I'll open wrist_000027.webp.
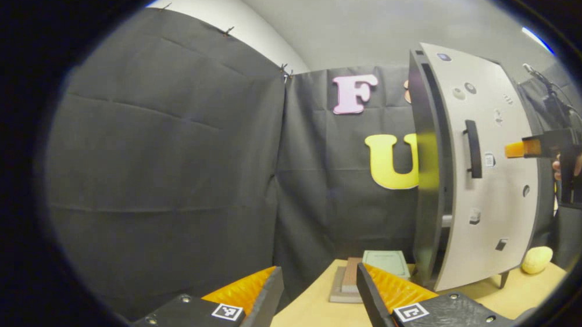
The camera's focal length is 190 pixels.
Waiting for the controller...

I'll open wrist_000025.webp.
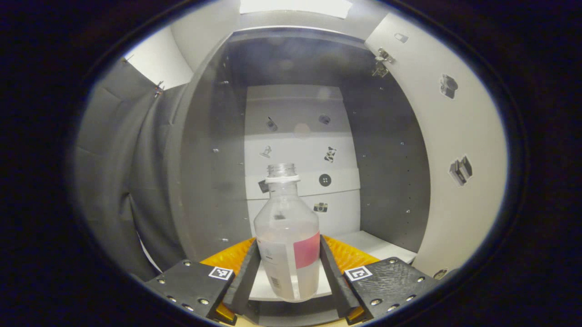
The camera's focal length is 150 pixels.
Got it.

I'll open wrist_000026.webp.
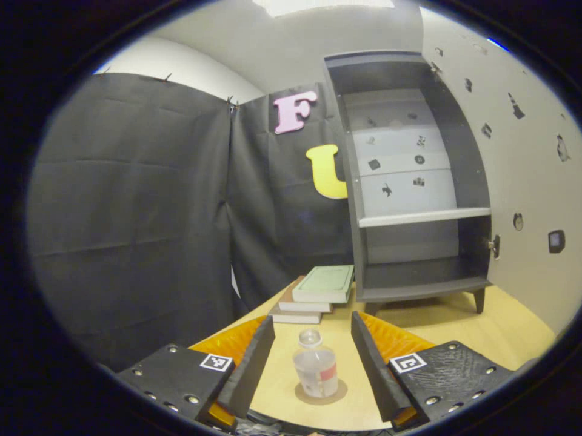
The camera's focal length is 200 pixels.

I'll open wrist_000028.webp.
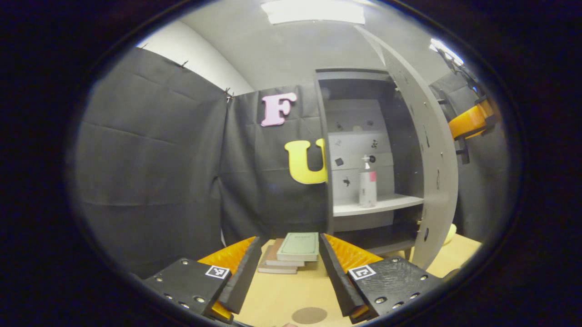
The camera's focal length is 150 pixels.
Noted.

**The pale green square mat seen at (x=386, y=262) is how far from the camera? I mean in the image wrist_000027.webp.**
0.548 m

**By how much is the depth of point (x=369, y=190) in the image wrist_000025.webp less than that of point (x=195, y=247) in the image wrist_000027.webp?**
0.226 m

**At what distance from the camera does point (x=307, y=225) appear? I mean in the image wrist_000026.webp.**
0.973 m

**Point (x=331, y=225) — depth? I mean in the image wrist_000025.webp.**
0.430 m

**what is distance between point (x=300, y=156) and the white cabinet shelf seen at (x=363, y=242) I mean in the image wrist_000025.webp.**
0.369 m

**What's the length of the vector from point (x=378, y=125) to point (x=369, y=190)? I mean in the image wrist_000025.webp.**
0.224 m

